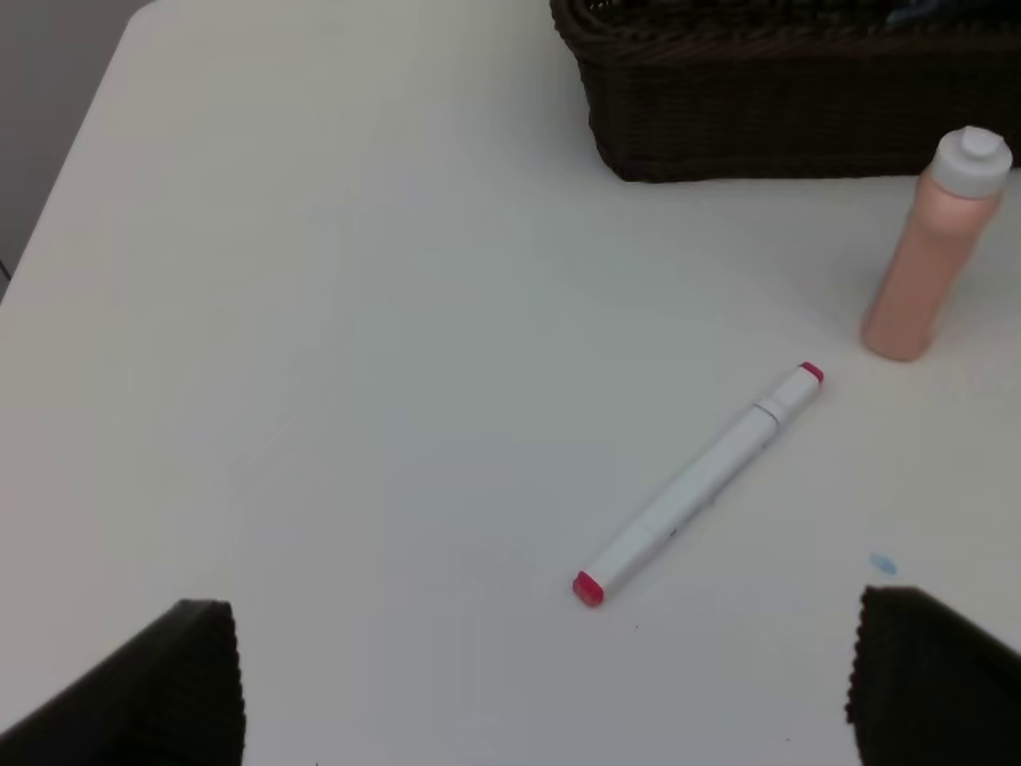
The real-world width of the bottle near (935,254) is close to 3.0 centimeters.
The real-world width of the marker near (697,485) is close to 1.7 centimeters.
The maximum extent of the bottle near (935,254) is roughly 11.4 centimeters.
